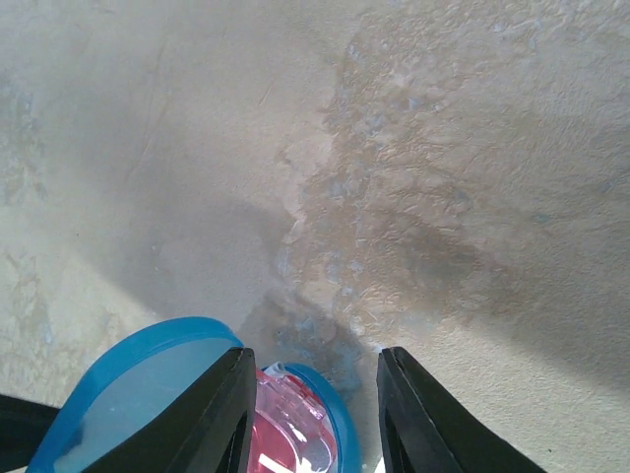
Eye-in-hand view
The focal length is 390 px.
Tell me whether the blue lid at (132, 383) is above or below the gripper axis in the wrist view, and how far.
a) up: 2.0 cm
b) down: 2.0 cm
b)
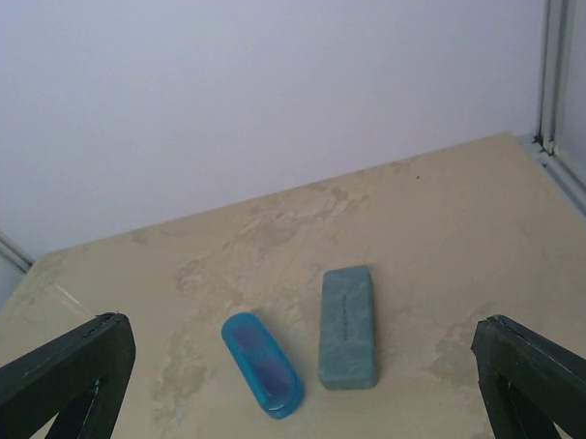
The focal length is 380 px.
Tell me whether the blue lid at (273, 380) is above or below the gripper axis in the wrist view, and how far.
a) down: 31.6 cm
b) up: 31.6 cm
a)
